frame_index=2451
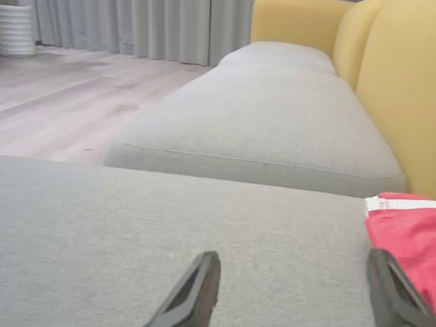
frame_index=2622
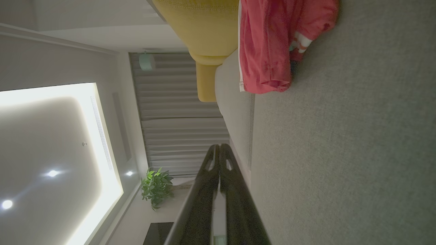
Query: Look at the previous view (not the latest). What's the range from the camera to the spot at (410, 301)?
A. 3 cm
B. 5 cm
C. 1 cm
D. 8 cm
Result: D. 8 cm
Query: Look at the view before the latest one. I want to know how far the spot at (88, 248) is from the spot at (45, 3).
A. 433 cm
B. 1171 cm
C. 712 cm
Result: A. 433 cm
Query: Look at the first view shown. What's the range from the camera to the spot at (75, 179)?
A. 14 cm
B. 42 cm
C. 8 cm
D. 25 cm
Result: B. 42 cm
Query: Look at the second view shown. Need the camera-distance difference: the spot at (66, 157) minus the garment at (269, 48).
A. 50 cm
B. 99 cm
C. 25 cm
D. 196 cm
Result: D. 196 cm
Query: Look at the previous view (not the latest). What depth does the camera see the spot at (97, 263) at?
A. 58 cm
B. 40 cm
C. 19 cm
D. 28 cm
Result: D. 28 cm
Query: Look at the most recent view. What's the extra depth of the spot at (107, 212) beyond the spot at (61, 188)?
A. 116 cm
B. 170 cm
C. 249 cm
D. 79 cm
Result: D. 79 cm
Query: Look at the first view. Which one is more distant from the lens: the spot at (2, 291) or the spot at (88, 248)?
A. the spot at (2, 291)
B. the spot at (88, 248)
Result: B. the spot at (88, 248)
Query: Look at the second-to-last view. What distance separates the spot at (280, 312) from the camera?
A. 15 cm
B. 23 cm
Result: B. 23 cm
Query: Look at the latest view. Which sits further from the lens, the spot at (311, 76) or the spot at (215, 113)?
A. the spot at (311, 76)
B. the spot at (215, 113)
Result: B. the spot at (215, 113)
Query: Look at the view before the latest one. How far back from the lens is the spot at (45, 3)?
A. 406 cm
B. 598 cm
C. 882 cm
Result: A. 406 cm
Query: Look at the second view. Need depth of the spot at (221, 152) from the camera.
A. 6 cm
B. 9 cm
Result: B. 9 cm
